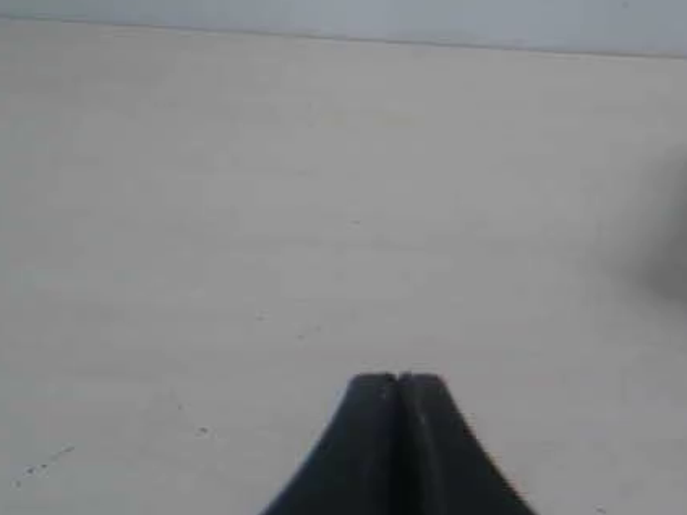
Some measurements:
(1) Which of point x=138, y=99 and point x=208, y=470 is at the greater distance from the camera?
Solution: That would be point x=138, y=99.
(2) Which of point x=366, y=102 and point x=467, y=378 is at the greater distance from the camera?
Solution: That would be point x=366, y=102.
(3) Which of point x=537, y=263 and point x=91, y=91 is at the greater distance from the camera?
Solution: That would be point x=91, y=91.
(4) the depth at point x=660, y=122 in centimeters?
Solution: Roughly 56.0 cm from the viewpoint.
